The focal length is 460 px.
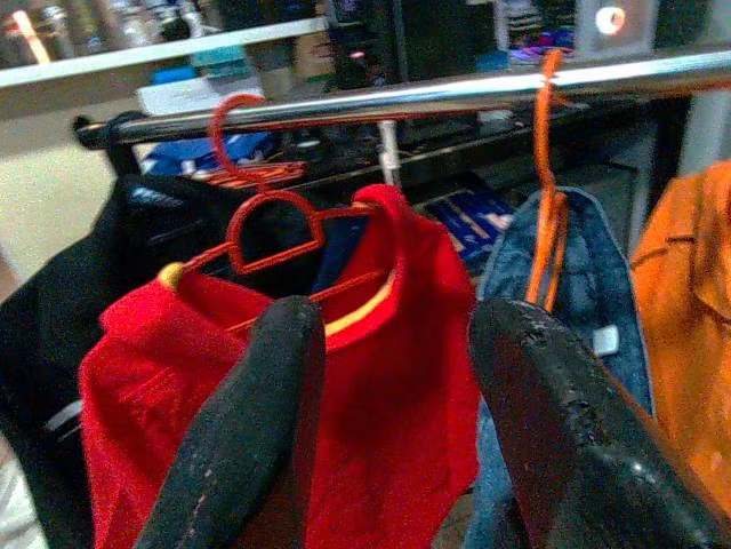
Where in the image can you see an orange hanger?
(547,217)

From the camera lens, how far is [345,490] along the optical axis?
0.421 metres

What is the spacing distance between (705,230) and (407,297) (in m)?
0.217

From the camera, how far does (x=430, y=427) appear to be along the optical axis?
0.440 m

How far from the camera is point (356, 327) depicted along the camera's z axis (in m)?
0.367

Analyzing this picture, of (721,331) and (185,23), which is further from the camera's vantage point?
(185,23)

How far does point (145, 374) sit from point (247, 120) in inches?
7.28

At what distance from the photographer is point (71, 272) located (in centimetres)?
35.4

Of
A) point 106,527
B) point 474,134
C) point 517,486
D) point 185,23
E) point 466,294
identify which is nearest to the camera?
point 517,486

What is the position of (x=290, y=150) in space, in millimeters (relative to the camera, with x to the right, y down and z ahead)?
(-138, -229, 904)

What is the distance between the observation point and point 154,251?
0.384 meters

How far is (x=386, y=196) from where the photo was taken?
1.190 ft

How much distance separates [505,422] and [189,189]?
0.347 m

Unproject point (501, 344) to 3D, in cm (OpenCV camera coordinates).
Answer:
(2.6, 1.4, 8.6)

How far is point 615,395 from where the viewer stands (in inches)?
2.55

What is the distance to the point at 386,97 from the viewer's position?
0.274m

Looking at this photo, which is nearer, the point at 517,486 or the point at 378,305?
the point at 517,486

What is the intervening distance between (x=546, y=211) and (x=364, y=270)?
0.151 m
